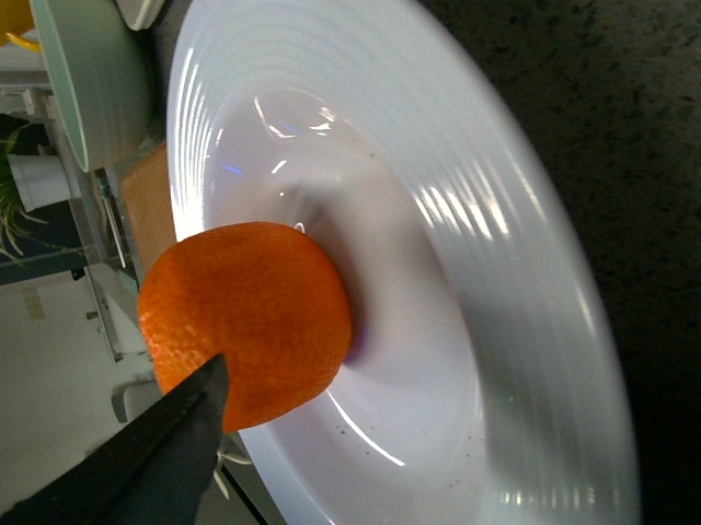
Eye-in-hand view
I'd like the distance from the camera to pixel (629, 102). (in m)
roughly 0.072 meters
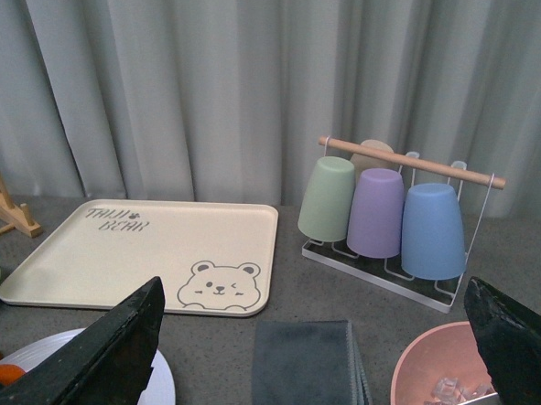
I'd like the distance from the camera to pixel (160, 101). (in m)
roughly 0.630 meters
